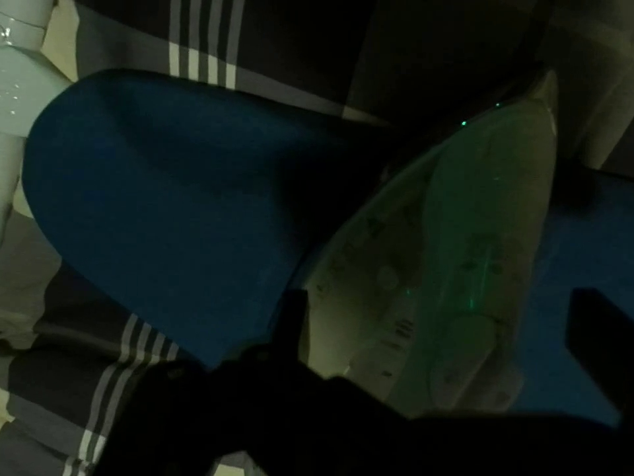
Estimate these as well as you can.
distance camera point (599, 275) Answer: About 0.262 metres from the camera.
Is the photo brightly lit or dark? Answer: It's quite dark.
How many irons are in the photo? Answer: There is one iron.
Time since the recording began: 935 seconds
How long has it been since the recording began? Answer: 935 seconds
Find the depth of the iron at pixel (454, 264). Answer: That's 0.162 metres.
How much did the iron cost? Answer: Can't tell from the photo.
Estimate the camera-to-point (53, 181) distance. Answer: Roughly 0.286 metres from the viewpoint.
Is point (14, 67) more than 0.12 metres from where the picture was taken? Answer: yes
